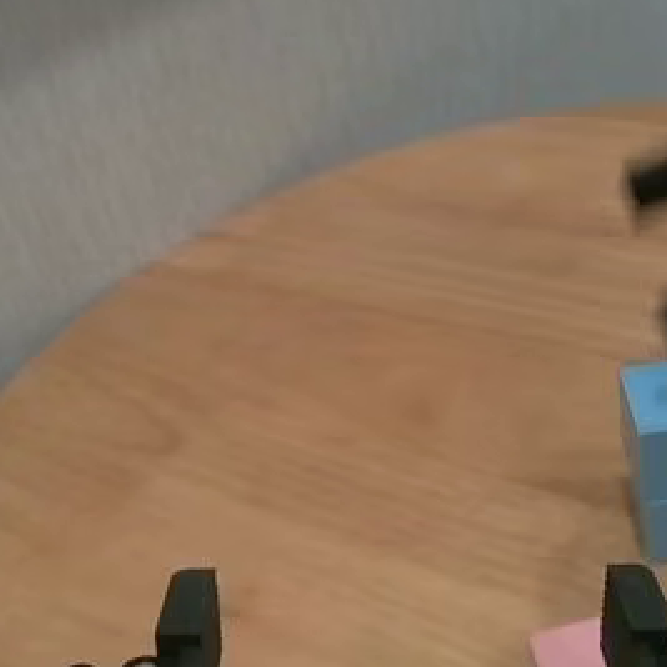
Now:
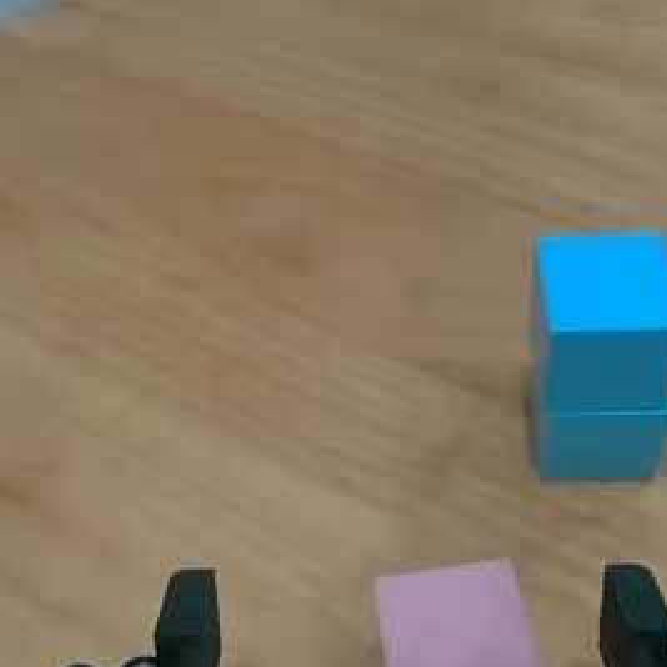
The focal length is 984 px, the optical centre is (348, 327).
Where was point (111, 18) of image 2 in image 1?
[248, 243]
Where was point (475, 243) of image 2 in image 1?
[571, 386]
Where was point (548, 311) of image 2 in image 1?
[634, 420]
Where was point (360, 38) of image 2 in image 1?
[453, 237]
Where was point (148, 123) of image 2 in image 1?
[292, 321]
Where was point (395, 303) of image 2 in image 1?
[512, 439]
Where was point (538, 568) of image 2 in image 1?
hidden
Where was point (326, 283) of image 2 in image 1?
[453, 429]
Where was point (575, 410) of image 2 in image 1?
out of view
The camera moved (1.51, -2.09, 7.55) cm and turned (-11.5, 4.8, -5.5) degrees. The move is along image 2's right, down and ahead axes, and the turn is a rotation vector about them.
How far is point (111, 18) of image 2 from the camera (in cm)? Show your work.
Same point in image 1: (248, 243)
Lens distortion: small
Without the rotation = (248, 243) rotated by (11.5, -4.8, 5.5) degrees = (177, 22)
Disparity in x = 177 - 111 = 66 px
Pixels from centre = 177 - 348 = -171 px
Depth = (focal length * move right - pixels from centre * move ahead) / disparity = (984 * 1.51 - (-171) * 7.55) / 66 = (1485.84 - (-1291.05)) / 66 = 2776.89 / 66 = 42.1 cm
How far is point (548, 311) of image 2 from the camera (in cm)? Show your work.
Same point in image 1: (634, 420)
Lens distortion: small
Without the rotation = (634, 420) rotated by (11.5, -4.8, 5.5) degrees = (546, 245)
Disparity in y = 245 - 311 = -66 px
Pixels from centre = 245 - 327 = -82 px
Depth = (focal length * move down - pixels from centre * move ahead) / disparity = (984 * (-2.09) - (-82) * 7.55) / (-66) = (-2056.56 - (-619.1)) / (-66) = -1437.46 / (-66) = 21.8 cm
